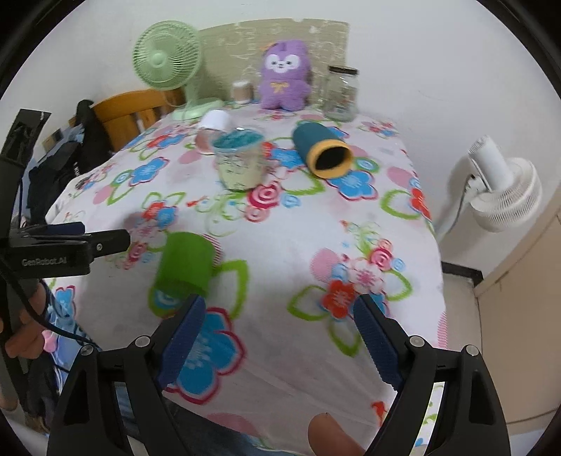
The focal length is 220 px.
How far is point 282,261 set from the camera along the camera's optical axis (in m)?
0.22

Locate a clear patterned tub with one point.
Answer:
(240, 161)

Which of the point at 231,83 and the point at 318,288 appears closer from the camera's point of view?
the point at 318,288

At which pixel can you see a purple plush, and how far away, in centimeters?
(284, 79), 44.2 centimeters

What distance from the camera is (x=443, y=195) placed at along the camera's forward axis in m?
0.64

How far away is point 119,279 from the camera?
0.20 m

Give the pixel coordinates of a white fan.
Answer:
(501, 193)

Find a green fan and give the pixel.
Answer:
(168, 67)

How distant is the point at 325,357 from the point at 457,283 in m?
1.27

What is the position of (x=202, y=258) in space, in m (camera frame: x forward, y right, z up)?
(0.186, -0.069, -0.017)

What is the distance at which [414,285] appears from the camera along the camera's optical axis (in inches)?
7.59

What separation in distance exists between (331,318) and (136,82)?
1.03 meters

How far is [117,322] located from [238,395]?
147 millimetres

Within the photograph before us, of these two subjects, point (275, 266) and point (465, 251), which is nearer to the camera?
point (275, 266)

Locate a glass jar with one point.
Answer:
(340, 93)

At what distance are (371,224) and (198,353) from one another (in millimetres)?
233

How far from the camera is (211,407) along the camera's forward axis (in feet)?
0.42

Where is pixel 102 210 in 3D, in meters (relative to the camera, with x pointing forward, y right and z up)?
(0.284, -0.312, 0.051)

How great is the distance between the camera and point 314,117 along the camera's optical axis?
0.47 metres

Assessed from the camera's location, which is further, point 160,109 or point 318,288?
point 160,109

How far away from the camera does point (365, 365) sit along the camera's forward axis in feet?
0.49

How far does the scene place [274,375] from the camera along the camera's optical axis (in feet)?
0.49

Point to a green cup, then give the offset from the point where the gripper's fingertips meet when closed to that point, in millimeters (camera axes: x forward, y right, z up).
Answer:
[184, 263], offset (44, -83, 16)
